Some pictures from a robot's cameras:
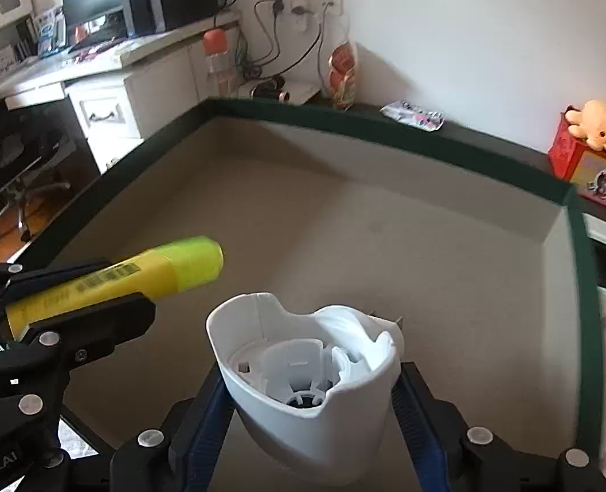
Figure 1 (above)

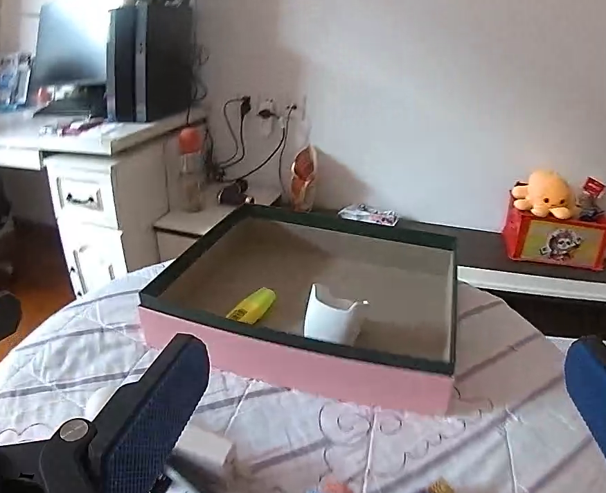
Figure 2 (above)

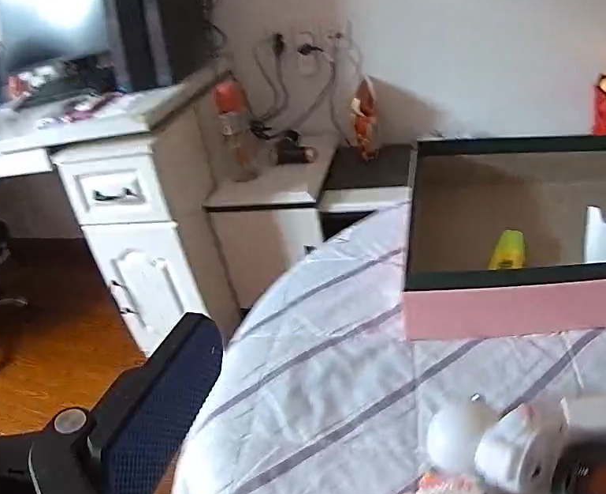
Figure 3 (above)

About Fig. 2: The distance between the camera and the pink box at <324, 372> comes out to 331 millimetres.
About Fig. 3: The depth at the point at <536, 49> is 1186 millimetres.
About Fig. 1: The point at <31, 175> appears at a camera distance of 1389 millimetres.
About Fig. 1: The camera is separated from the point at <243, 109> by 257 millimetres.
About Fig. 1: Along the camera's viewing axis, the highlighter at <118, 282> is 125 millimetres out.
